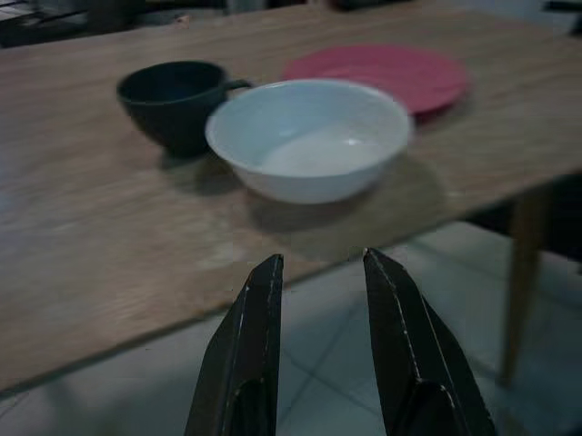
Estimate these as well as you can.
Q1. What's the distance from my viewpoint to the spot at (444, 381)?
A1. about 6.4 centimetres

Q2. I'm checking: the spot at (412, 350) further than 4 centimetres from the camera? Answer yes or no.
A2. yes

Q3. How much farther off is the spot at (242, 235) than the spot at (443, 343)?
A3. about 19.1 centimetres

